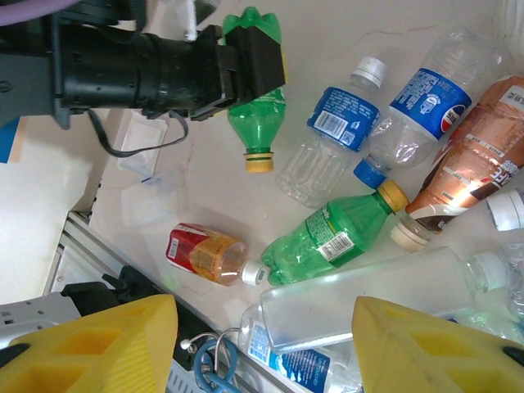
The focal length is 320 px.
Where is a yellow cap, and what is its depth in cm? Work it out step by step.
Pixel: (390, 191)
Endpoints: (383, 182), (403, 208)
Span in pixels = sqrt((403 - 383)^2 + (208 - 182)^2) = 33 px
Physical span: about 3.0 cm
Distance = focal length * physical span / span in pixels = 320 * 3.0 / 33 = 29.1 cm
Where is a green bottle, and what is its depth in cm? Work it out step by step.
Pixel: (341, 231)
Endpoints: (271, 271), (404, 194)
Span in pixels = sqrt((404 - 271)^2 + (271 - 194)^2) = 154 px
Physical span: about 15.3 cm
Distance = focal length * physical span / span in pixels = 320 * 15.3 / 154 = 31.8 cm
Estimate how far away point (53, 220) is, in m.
0.635
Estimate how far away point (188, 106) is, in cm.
27.5
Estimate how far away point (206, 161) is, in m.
0.475
